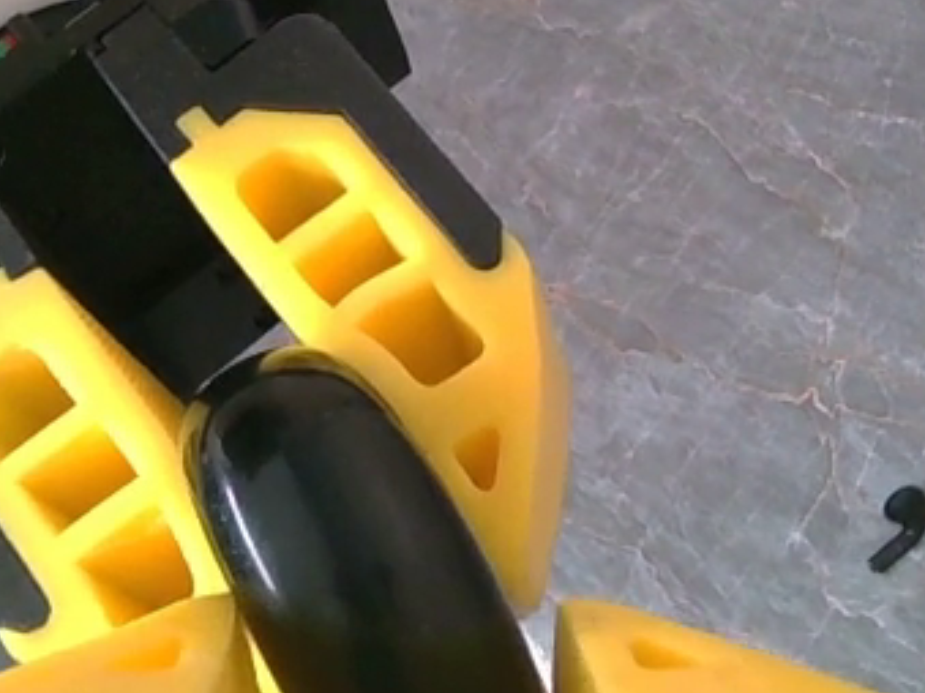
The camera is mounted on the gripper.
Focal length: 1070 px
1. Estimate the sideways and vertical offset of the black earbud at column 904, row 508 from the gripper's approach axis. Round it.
Move the gripper 0.17 m right and 0.17 m down.
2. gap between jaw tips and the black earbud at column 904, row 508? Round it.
Estimated at 0.32 m.
